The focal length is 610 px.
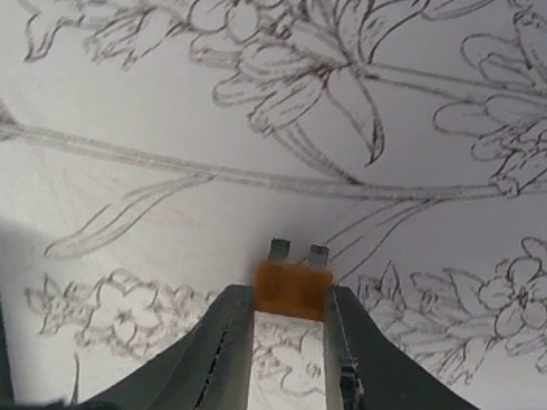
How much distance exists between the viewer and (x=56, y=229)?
0.499ft

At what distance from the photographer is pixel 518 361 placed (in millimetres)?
158

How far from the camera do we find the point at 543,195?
0.143 metres

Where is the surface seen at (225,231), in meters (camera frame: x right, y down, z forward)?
(-0.012, 0.007, 0.150)

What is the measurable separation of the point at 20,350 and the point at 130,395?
0.325ft

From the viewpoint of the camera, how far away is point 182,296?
0.513 ft

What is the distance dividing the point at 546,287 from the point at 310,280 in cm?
6.0

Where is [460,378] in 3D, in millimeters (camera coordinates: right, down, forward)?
(51, 47, 161)

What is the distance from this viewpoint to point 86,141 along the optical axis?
0.144m

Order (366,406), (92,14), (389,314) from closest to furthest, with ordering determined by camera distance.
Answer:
(366,406) < (92,14) < (389,314)

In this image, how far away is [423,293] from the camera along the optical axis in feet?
0.502

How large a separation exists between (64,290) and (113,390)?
81 mm

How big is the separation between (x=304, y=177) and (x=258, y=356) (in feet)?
0.169

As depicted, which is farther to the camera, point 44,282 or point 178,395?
point 44,282

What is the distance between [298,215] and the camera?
5.81 inches

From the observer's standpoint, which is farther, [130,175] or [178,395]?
[130,175]

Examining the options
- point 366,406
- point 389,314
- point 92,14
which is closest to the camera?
point 366,406

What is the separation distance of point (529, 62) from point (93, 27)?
0.096 m

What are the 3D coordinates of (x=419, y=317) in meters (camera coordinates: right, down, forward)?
(0.038, 0.029, 0.155)

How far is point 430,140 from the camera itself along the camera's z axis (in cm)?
14.0

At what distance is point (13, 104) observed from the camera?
142mm

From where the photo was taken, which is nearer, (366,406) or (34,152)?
(366,406)

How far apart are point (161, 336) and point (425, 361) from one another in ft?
0.231
